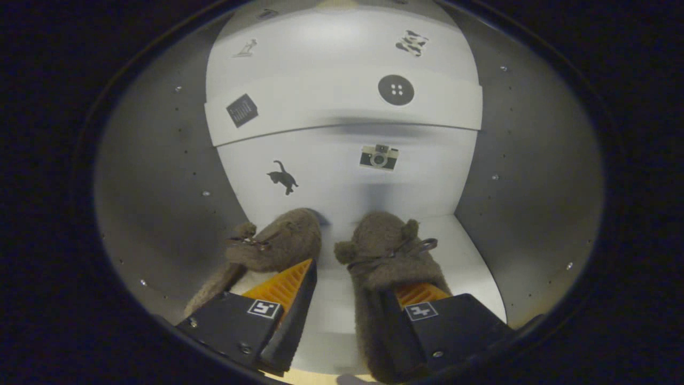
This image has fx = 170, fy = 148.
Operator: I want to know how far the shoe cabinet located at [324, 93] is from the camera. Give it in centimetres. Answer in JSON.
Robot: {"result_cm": 14.8}
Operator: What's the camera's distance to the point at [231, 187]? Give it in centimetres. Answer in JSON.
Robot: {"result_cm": 21.9}
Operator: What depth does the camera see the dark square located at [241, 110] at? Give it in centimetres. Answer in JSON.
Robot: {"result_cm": 15.1}
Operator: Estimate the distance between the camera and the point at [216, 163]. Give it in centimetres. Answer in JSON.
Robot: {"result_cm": 18.3}
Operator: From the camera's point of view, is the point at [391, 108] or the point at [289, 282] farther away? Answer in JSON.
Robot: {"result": "point at [391, 108]"}
